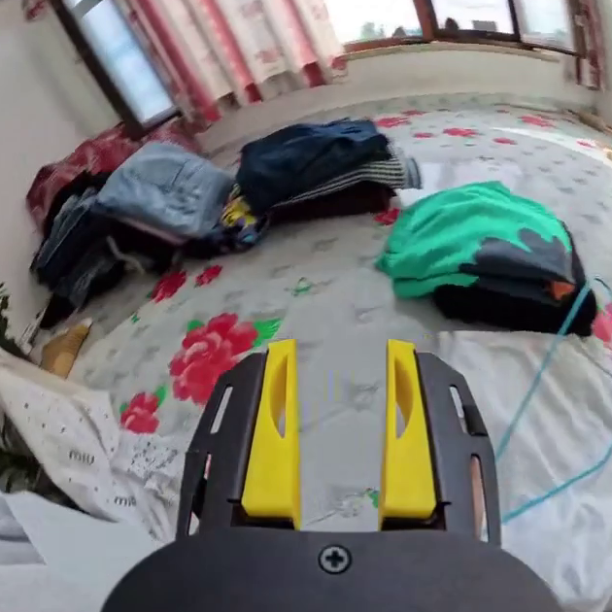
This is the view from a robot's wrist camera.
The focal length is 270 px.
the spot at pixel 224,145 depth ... 162.6 cm
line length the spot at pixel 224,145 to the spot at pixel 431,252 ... 176.4 cm
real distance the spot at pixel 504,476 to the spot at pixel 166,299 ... 75.6 cm
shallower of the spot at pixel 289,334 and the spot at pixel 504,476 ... the spot at pixel 504,476
